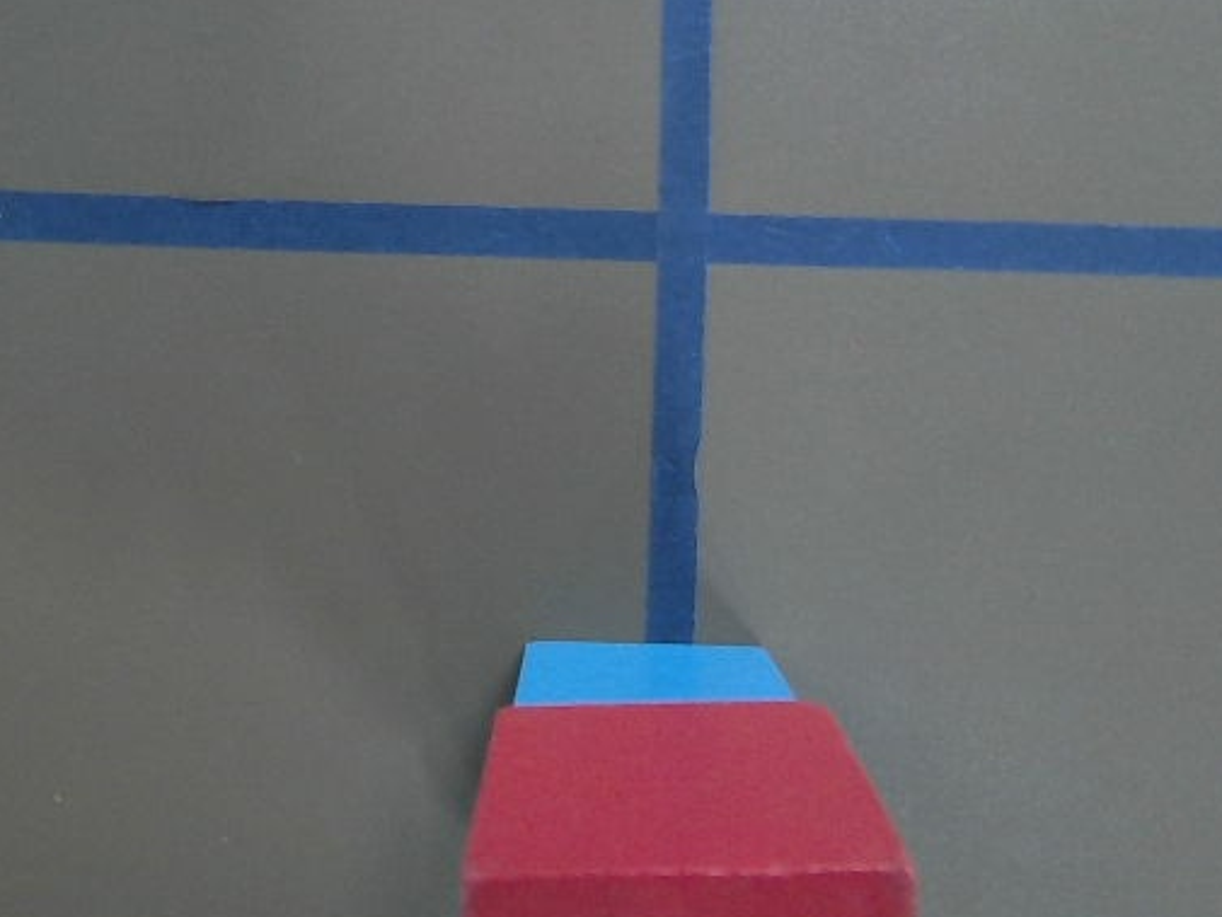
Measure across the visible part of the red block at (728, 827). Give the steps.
Real size ≈ 5.0 cm
Edges: (473, 827), (894, 827)
Size in the image = 894 − 473 = 421 px
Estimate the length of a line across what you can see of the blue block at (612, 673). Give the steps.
Real size ≈ 4.9 cm
Edges: (521, 673), (780, 673)
Size in the image = 780 − 521 = 259 px
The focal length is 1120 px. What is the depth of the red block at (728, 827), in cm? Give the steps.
Depth = focal length × real size ÷ size in the image = 1120 × 5.0 ÷ 421 = 13.3 cm
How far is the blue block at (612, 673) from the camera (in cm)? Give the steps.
Depth = focal length × real size ÷ size in the image = 1120 × 4.9 ÷ 259 = 21.2 cm
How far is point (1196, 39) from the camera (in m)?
0.226
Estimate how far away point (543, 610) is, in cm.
22.8
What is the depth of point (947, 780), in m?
0.229
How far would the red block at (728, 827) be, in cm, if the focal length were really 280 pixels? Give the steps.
Depth = focal length × real size ÷ size in the image = 280 × 5.0 ÷ 421 = 3.3 cm
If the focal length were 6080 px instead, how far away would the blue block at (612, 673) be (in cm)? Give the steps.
Depth = focal length × real size ÷ size in the image = 6080 × 4.9 ÷ 259 = 115.0 cm
